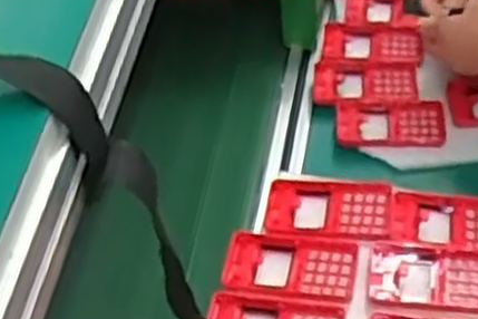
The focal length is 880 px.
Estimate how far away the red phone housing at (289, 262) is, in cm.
81.9
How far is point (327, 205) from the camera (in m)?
0.851
